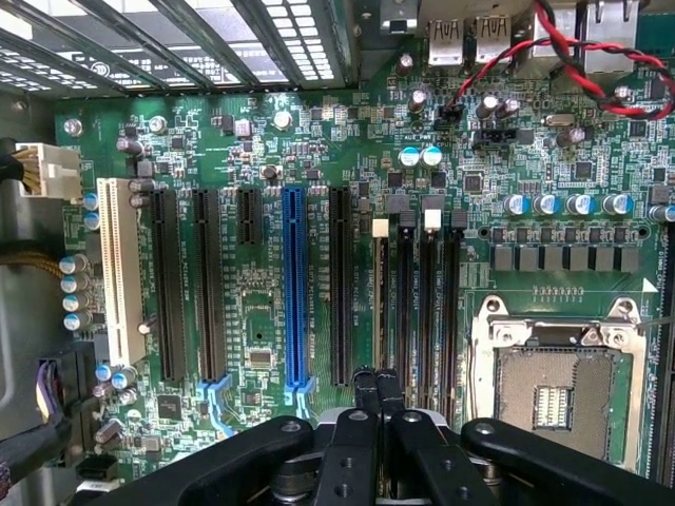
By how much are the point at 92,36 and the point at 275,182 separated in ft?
0.279

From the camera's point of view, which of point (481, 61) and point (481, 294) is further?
point (481, 294)

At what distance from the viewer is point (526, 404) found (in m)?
0.187

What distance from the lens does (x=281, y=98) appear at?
18.4cm

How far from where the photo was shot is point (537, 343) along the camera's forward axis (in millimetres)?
183

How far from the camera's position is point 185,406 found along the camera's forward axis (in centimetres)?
20.5

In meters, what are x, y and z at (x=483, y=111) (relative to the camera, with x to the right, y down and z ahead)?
(0.060, -0.060, 0.170)

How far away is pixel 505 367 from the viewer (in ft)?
0.610

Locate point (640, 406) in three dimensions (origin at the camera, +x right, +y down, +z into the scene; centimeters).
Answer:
(13.6, 6.7, 18.4)

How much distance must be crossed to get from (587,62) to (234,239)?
0.513ft

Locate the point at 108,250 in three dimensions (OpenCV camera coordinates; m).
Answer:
(-0.102, -0.003, 0.184)

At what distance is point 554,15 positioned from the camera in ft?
0.469

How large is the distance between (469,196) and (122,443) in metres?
0.209

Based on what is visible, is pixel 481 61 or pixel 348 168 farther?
pixel 348 168

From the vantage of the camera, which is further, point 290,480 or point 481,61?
point 481,61

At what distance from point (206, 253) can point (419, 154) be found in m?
0.104

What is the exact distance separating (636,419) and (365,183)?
161 millimetres

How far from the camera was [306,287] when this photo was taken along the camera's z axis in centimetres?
19.2

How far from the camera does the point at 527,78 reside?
172mm

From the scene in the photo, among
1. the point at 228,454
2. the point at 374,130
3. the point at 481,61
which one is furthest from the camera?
the point at 374,130

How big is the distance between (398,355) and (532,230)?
0.081 meters

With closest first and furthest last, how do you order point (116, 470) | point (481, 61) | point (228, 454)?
point (228, 454)
point (481, 61)
point (116, 470)

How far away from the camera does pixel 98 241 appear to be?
0.196 meters
